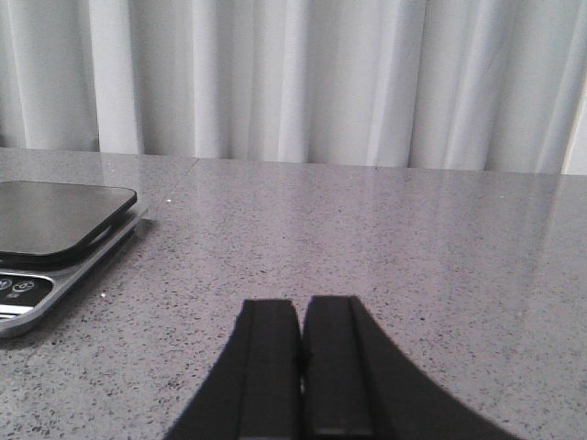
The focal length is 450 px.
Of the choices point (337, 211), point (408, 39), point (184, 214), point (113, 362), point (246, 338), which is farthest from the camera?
point (408, 39)

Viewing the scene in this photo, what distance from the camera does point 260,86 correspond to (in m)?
0.698

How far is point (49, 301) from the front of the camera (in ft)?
0.912

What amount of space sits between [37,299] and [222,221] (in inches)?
8.26

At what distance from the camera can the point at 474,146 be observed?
0.702 meters

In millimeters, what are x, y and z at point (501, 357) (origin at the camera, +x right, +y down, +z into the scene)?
(129, 91, 280)

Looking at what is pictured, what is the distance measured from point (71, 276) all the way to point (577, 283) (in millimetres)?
389

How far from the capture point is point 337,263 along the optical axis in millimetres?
388

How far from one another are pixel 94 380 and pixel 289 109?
51.5 cm

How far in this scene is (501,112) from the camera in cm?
69.7

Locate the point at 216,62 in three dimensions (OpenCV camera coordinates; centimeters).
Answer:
(-10.8, -21.4, 66.1)

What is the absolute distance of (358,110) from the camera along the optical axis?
0.708 meters

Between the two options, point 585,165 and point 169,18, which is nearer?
point 169,18

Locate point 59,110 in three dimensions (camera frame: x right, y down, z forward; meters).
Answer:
(-0.357, -0.153, 0.703)

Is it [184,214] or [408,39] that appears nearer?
[184,214]

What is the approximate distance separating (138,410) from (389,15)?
1.991 feet

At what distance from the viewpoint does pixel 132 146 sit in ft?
2.298

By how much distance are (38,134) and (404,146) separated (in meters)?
0.569

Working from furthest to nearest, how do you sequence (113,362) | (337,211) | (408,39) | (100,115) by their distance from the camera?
(100,115)
(408,39)
(337,211)
(113,362)

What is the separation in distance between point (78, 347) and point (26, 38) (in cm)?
55.8

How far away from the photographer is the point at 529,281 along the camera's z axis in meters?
0.374

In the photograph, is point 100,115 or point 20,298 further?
point 100,115

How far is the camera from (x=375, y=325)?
0.309 ft
